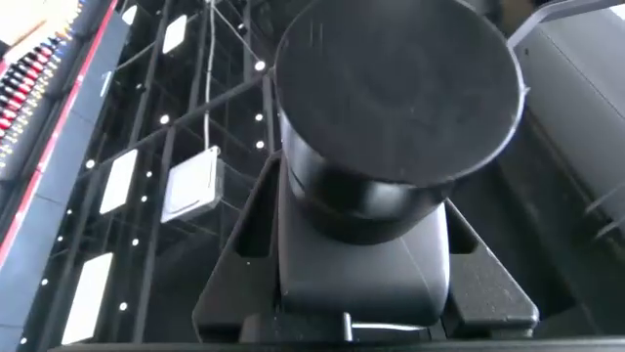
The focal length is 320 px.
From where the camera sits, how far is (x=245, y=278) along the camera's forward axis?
7.7 centimetres
